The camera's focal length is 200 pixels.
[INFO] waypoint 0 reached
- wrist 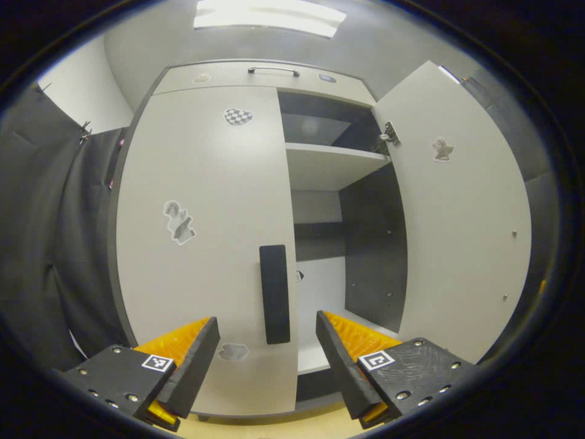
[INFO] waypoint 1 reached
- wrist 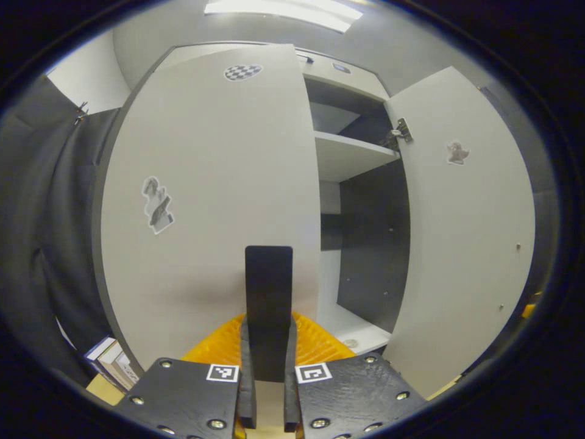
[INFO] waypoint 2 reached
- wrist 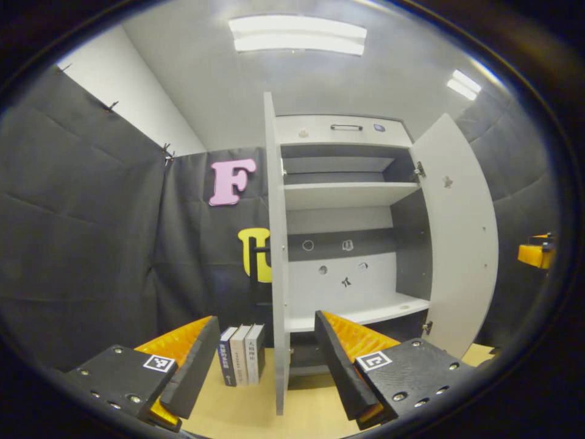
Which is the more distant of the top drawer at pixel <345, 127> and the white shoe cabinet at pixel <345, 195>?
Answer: white shoe cabinet
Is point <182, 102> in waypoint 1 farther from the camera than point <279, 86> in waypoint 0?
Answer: No
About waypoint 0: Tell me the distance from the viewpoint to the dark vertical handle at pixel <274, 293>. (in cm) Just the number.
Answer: 19.6
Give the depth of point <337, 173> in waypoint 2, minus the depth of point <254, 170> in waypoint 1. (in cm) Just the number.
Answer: 58.0
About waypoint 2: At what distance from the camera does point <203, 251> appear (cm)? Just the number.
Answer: 88.2
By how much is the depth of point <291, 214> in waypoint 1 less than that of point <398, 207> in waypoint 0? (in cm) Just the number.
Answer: 20.4
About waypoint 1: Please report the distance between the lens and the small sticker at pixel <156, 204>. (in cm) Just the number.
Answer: 12.9
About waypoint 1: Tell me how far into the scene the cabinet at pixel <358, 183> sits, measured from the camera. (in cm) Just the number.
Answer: 46.6
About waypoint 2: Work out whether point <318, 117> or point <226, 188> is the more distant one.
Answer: point <226, 188>
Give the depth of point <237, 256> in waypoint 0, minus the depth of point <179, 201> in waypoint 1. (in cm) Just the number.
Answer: 9.1
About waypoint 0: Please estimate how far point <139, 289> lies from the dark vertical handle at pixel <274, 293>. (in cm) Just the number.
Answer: 18.2
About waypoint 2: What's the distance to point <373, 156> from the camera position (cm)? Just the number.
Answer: 61.0
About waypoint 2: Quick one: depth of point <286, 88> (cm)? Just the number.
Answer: 138.1
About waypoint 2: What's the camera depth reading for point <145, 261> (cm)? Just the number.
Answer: 77.3
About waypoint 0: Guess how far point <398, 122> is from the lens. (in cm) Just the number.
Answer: 30.9
